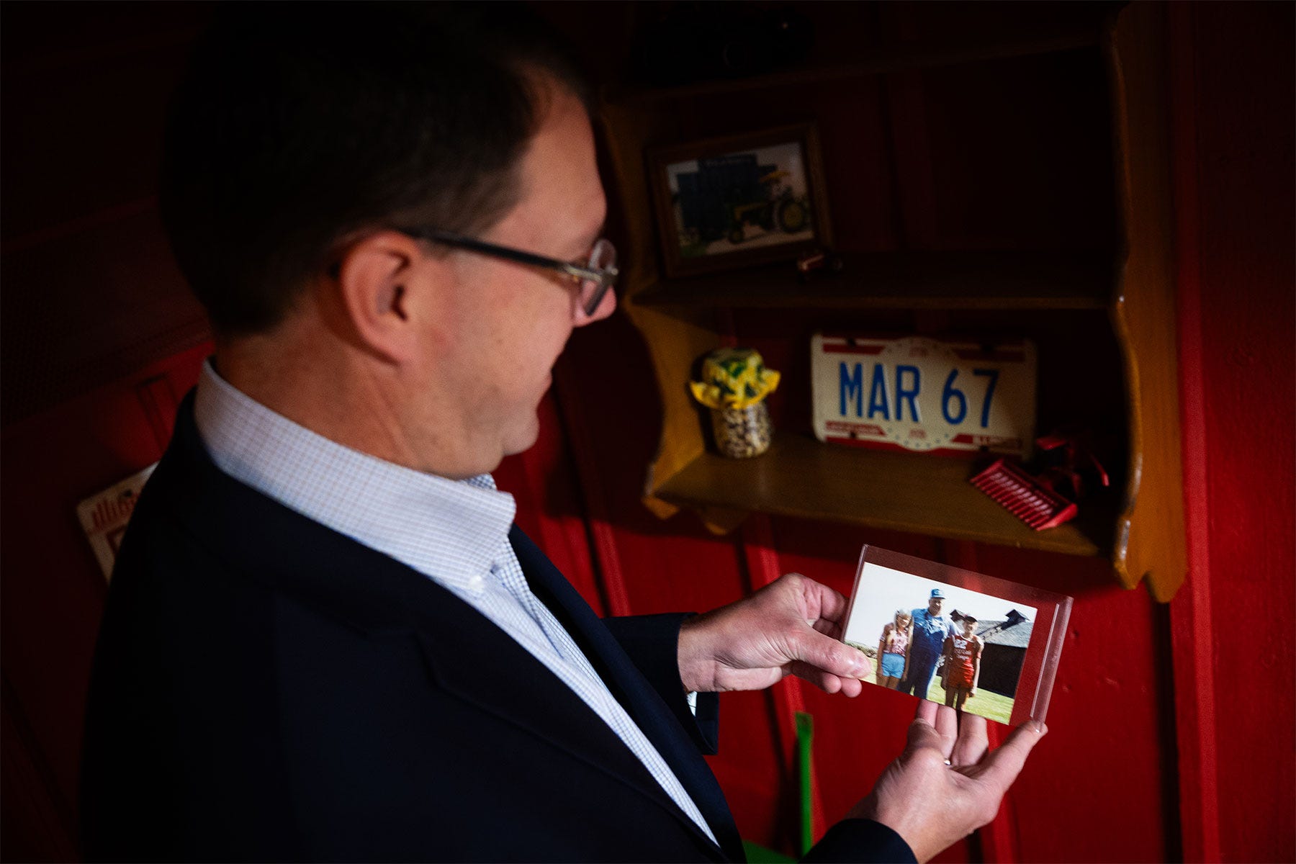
The real-world length of the license plate at (x=924, y=393) comes to approximately 27 cm.
The distance from the camera to the red toy object at (x=1024, y=495) is 154 cm.
